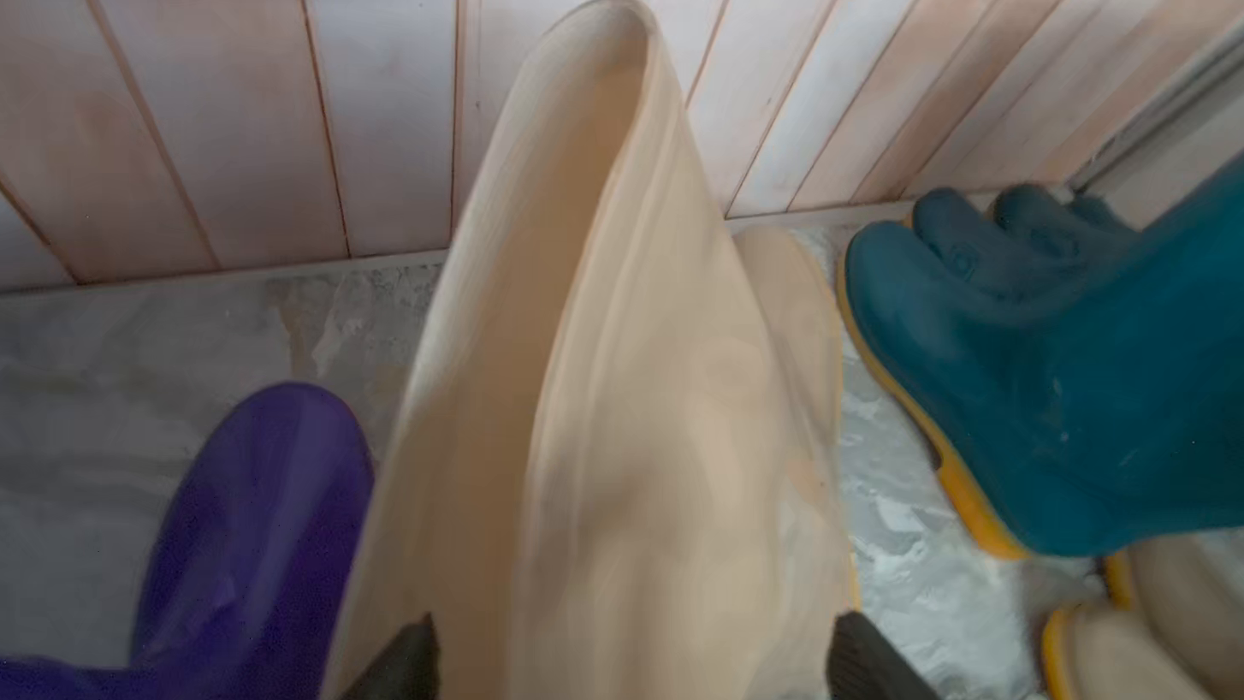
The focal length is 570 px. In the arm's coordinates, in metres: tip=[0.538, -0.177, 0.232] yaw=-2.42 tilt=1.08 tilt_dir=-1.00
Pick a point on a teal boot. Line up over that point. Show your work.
Teal boot: pixel (1234, 376)
Spot straight below the gripper: (518, 695)
Error right in the picture ≈ 0.297 m
Error up in the picture ≈ 0.112 m
Picture right, in the arm's axes = (cos(yaw), sin(yaw)) = (cos(-2.42), sin(-2.42)) = (-0.751, -0.661)
Picture up, in the arm's axes = (-sin(yaw), cos(yaw)) = (0.661, -0.751)
Move = error right · picture right + error up · picture up = 0.297 · (-0.751, -0.661) + 0.112 · (0.661, -0.751) = (-0.149, -0.280) m
Goal = tip + move = (0.538, -0.177) + (-0.149, -0.280) = (0.389, -0.457) m
Length of the move = √((-0.149)² + (-0.280)²) = 0.317 m
Already lined up (within 0.02 m)? 0.317 ≥ 0.02, so no
